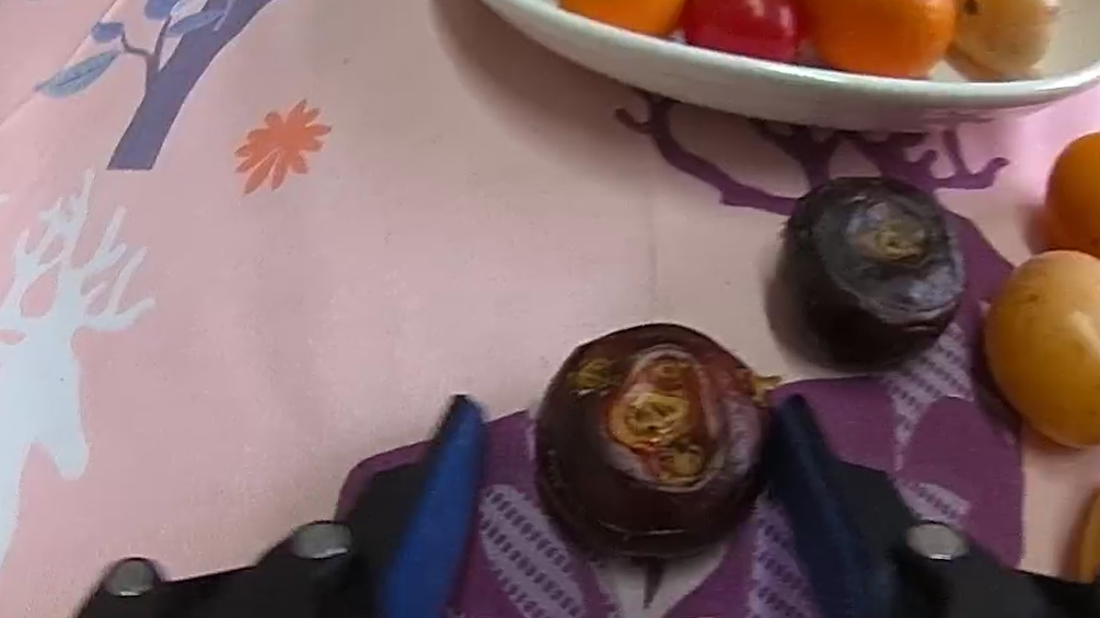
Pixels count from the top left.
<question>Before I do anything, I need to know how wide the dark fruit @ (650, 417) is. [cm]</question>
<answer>~3.8cm</answer>
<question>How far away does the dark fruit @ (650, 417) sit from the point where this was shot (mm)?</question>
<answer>~107mm</answer>
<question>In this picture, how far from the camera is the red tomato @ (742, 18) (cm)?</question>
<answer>~15.9cm</answer>
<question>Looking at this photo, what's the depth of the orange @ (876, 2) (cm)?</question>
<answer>~15.2cm</answer>
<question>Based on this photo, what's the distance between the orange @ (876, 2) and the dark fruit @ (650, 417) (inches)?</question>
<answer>~4.5in</answer>
